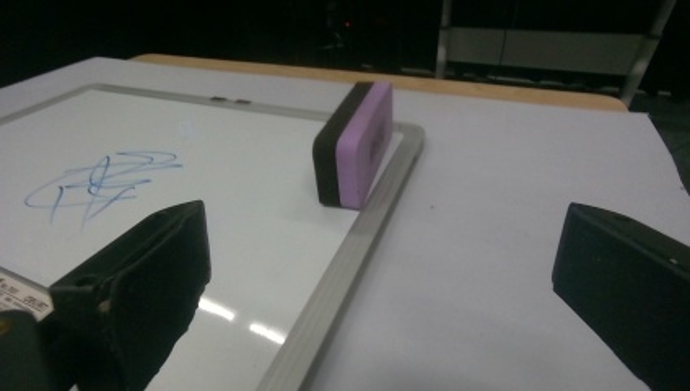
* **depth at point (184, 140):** 33cm.
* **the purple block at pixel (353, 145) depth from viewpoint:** 21cm.
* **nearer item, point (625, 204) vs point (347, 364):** Point (347, 364).
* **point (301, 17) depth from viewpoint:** 157cm.
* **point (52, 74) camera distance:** 55cm.
